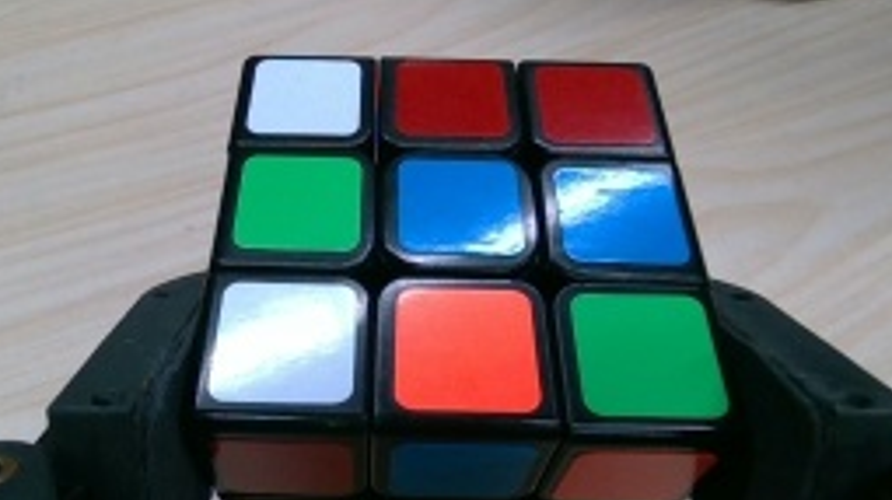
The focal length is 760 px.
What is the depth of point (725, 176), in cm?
21.0
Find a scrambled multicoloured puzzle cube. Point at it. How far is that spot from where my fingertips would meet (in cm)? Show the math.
Where the fingertips would meet: at (445, 341), depth ≈ 11.4 cm
Scrambled multicoloured puzzle cube: at (456, 246), depth ≈ 8.2 cm
Forward = object depth - fingertip depth = 8.2 - 11.4 = -3.2 cm
Right of the fingertips ≈ -0.1 cm
Down from the fingertips ≈ -1.2 cm
Distance = sqrt(forward^2 + right^2 + down^2) = sqrt((-3.2)^2 + (-0.1)^2 + (-1.2)^2) = 3.4 cm
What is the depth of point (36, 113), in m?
0.23
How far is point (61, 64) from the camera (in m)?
0.24
